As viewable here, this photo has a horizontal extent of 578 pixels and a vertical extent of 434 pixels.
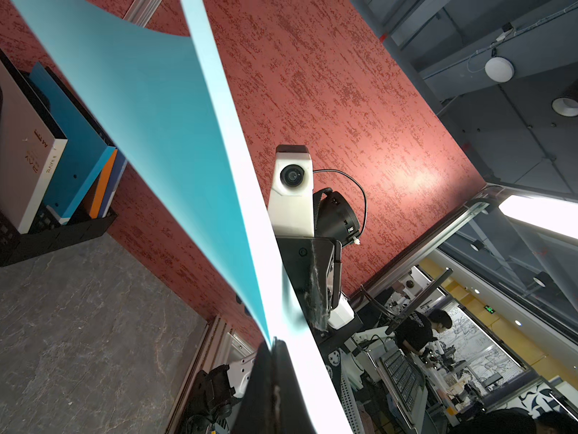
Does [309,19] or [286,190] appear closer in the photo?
[286,190]

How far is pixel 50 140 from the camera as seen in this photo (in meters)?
0.38

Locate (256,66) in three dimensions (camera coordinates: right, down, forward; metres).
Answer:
(-0.094, -0.394, 0.676)

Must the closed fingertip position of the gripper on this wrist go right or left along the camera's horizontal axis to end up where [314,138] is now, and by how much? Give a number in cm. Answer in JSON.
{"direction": "right", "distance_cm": 7.8}

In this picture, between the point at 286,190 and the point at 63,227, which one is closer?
the point at 286,190

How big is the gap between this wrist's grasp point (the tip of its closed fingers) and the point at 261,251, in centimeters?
3.8

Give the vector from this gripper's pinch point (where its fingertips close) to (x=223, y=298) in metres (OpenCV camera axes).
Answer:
(-0.231, 0.225, 0.767)

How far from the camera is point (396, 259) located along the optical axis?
0.83 metres

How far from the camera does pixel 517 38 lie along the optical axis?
6.700 feet

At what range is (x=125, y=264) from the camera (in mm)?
713

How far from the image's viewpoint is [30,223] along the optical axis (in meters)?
0.46

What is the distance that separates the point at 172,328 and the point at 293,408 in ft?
2.52

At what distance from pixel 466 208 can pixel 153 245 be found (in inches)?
39.17

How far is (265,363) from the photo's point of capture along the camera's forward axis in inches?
3.15

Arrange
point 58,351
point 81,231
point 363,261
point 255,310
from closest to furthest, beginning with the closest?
point 255,310 < point 58,351 < point 81,231 < point 363,261

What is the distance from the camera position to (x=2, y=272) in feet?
1.50

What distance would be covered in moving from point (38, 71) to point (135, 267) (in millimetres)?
507

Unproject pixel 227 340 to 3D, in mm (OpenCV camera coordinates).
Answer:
(-216, 400, 835)

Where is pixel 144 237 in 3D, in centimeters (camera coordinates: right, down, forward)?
(-49.2, 6.4, 79.5)

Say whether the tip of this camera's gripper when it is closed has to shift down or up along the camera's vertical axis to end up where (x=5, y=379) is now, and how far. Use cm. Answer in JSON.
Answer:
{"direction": "down", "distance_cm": 20.4}

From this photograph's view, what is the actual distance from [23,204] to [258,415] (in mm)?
626

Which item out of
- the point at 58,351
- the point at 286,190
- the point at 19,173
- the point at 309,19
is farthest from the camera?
the point at 309,19

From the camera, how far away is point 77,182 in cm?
50.6

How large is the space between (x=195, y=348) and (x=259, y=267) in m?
0.76

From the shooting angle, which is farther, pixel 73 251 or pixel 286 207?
pixel 73 251

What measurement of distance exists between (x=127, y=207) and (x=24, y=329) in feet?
1.34

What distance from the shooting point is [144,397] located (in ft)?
1.71
